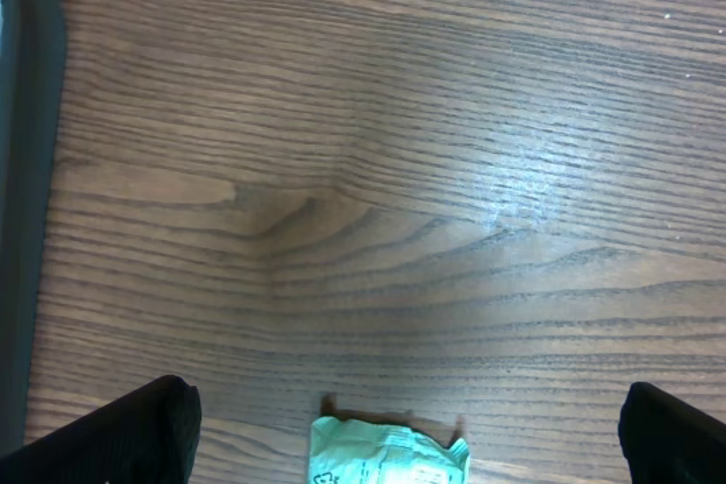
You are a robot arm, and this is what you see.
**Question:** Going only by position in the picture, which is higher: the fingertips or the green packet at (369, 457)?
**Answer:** The fingertips.

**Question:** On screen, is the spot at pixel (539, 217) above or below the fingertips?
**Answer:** Above.

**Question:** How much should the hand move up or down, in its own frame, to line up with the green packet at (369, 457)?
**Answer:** Down 11.0 cm.

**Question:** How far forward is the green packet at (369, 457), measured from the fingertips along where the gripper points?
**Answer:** Approximately 7.3 cm.

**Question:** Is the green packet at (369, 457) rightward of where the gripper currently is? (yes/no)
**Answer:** no

